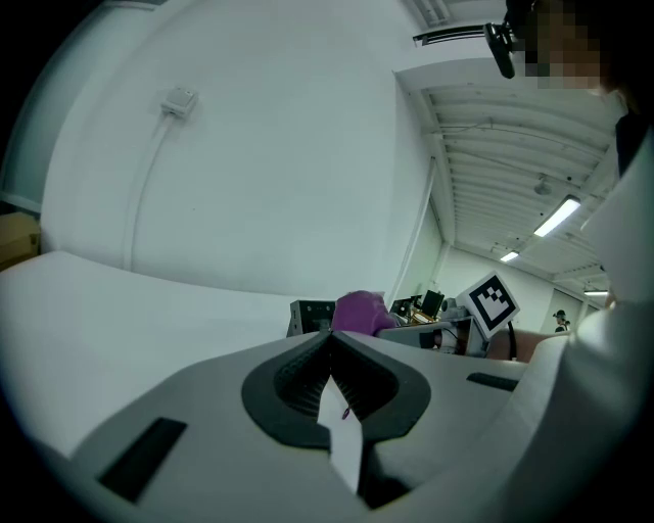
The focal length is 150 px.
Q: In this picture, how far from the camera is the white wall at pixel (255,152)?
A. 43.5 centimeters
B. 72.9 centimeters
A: A
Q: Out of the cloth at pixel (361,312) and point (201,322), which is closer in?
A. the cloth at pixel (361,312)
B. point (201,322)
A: A
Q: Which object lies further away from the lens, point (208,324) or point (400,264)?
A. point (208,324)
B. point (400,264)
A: B
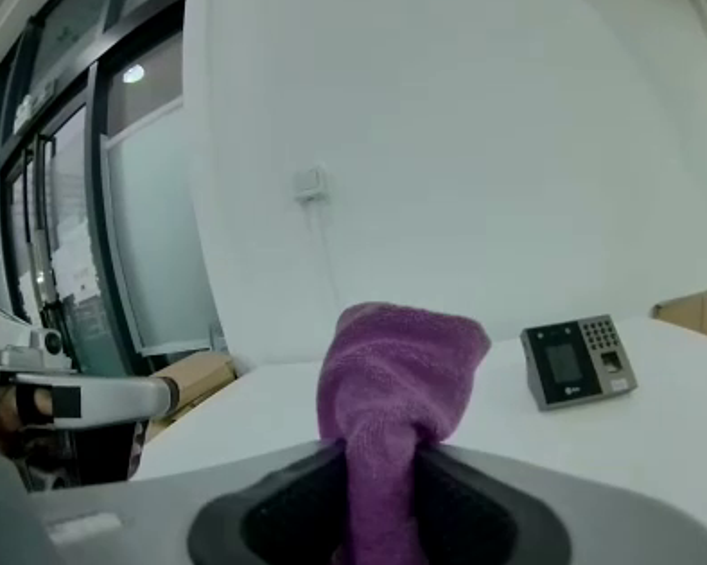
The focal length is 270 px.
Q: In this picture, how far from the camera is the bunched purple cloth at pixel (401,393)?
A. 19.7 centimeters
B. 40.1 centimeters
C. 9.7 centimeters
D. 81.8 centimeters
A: C
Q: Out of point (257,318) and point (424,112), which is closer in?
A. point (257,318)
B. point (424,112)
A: B
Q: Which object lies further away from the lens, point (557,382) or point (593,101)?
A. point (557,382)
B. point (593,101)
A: B
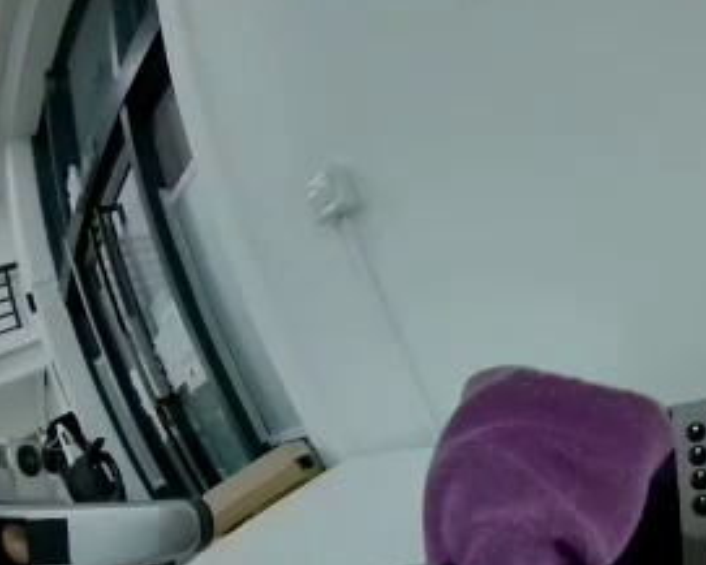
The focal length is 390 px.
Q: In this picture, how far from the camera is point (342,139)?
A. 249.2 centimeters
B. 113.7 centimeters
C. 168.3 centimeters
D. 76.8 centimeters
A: D
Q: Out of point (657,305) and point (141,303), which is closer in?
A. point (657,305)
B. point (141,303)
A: A
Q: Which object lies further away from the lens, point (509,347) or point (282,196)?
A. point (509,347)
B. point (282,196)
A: B
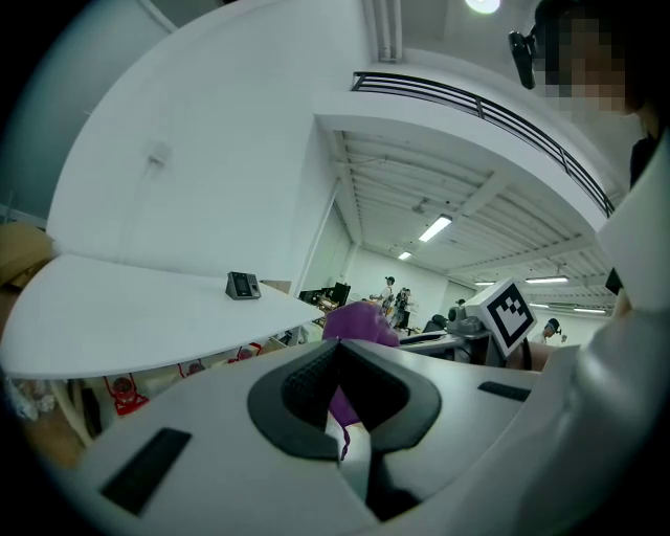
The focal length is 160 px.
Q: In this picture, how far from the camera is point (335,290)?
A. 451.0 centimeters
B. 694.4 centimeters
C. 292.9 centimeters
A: A
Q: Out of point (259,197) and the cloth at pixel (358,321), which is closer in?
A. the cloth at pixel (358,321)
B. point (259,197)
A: A
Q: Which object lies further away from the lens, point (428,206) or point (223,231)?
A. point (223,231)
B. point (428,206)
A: B
